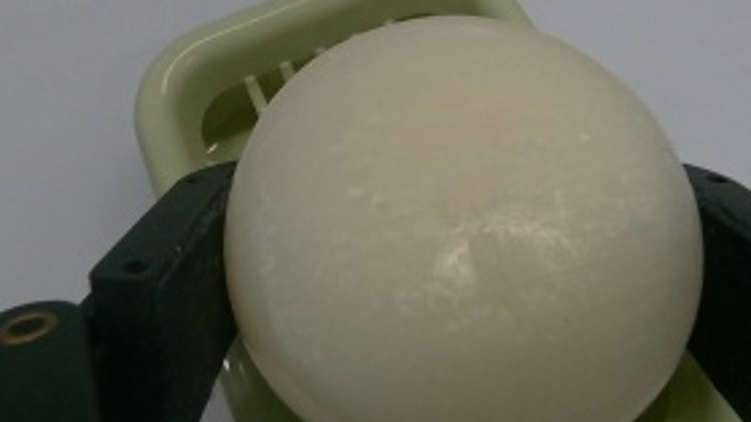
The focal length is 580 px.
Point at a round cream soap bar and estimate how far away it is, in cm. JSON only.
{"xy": [467, 237], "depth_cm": 6.7}
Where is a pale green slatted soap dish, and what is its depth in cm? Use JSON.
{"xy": [216, 76], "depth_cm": 12.7}
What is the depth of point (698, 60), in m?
0.16
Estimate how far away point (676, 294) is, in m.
0.07
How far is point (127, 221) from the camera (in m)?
0.14
